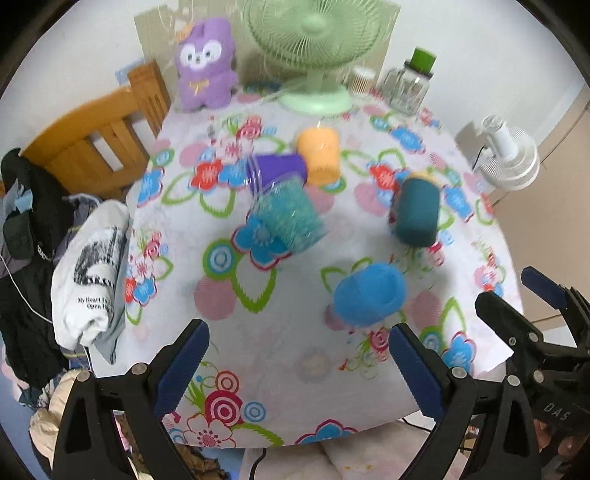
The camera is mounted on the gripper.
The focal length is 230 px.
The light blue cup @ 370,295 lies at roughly 20 centimeters from the camera.
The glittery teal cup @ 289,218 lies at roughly 25 centimeters from the camera.
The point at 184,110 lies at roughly 40 centimeters from the camera.
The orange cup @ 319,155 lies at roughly 29 centimeters from the camera.
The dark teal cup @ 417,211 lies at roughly 28 centimeters from the camera.
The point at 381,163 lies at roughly 37 centimeters from the camera.
